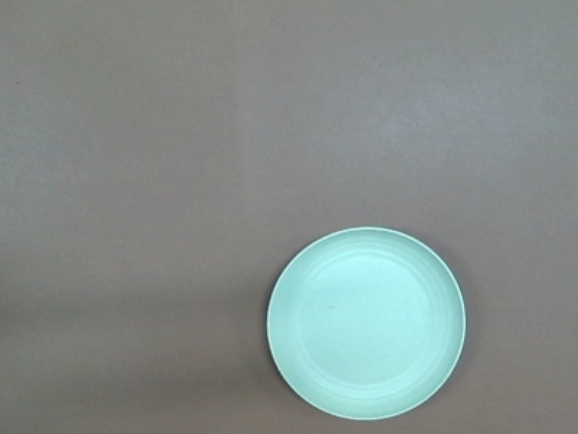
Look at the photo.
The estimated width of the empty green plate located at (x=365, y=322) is 22.7 cm.
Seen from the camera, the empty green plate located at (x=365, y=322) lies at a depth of 66.1 cm.
